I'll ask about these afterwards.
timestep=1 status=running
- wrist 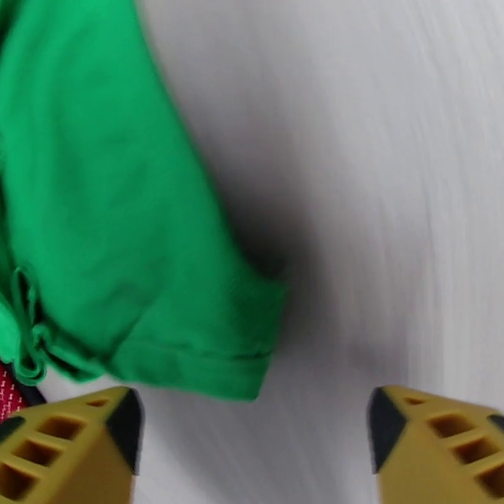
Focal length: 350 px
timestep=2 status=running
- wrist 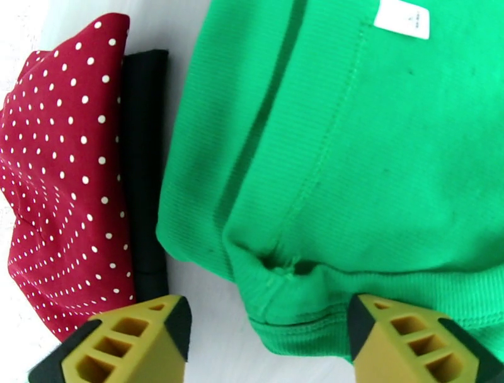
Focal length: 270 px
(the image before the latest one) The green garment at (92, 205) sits 15.0 cm from the camera.
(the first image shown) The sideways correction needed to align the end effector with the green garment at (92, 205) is 7.3 cm to the left.
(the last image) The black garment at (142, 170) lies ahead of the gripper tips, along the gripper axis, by 4.9 cm.
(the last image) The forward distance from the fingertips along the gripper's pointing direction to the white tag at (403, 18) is 2.3 cm.
